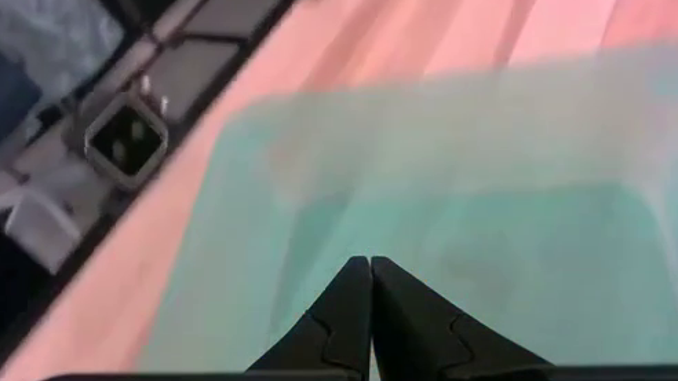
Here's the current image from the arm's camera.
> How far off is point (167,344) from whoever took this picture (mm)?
217 mm
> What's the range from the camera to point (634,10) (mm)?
260 mm
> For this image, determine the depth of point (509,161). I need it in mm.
224 mm
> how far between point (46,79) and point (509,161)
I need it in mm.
2272 mm
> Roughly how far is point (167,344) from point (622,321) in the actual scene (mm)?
199 mm
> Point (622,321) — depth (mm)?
167 mm
